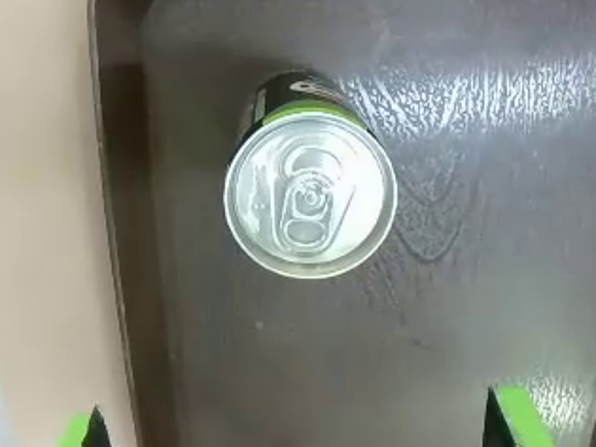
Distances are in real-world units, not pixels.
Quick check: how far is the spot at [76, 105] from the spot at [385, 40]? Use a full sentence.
Taking depth into account, the spot at [76, 105] and the spot at [385, 40] are 14.6 cm apart.

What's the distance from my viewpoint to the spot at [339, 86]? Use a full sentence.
Along the camera's viewing axis, the spot at [339, 86] is 30.9 cm out.

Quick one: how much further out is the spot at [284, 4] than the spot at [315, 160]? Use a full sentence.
The offset in depth of the spot at [284, 4] relative to the spot at [315, 160] is 9.6 cm.

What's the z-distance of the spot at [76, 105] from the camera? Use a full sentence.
Seen from the camera, the spot at [76, 105] lies at a depth of 30.6 cm.

